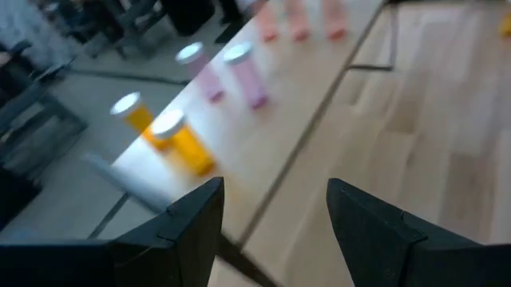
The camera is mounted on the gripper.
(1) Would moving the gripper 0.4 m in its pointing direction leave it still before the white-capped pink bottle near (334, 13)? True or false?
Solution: false
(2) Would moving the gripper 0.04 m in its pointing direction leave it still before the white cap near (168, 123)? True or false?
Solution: true
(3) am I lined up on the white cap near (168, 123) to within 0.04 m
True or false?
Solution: false
